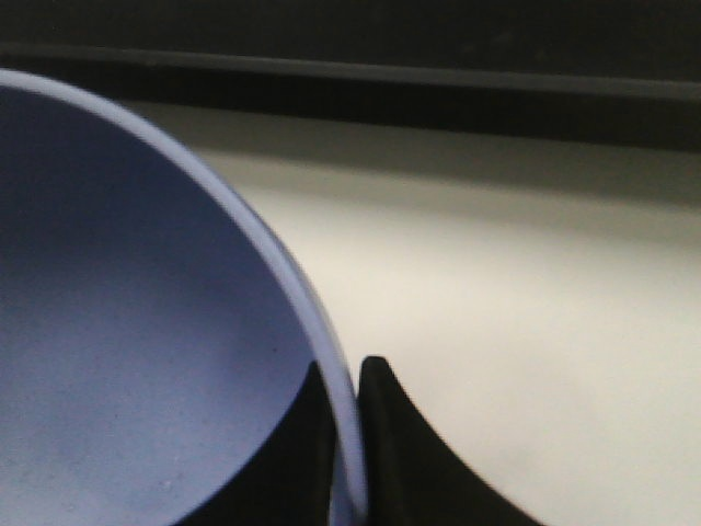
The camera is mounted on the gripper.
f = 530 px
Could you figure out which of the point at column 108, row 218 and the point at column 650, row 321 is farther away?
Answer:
The point at column 650, row 321.
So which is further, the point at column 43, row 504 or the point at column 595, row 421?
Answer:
The point at column 595, row 421.
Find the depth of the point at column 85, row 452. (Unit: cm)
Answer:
14.8 cm.
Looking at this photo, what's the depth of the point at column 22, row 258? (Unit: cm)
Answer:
14.5 cm.
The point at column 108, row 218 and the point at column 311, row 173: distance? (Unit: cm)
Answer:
21.3 cm.
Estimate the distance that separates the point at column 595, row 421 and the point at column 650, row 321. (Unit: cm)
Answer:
7.0 cm.
